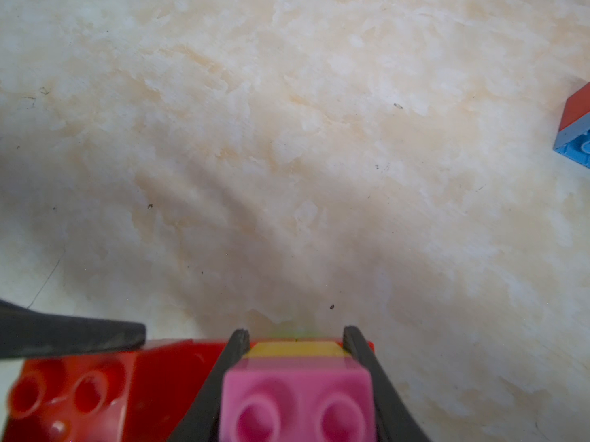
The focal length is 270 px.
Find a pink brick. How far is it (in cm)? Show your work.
Pixel: (298, 402)
Endpoints: (221, 399), (372, 399)
Size in the image = 372 − 221 = 151 px
Actual size ≈ 3.1 cm
Distance from the camera = focal length × actual size / size in the image = 270 × 3.1 / 151 = 5.5 cm
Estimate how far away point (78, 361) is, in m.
0.07
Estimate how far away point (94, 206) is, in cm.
19.2
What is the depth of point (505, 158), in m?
0.21
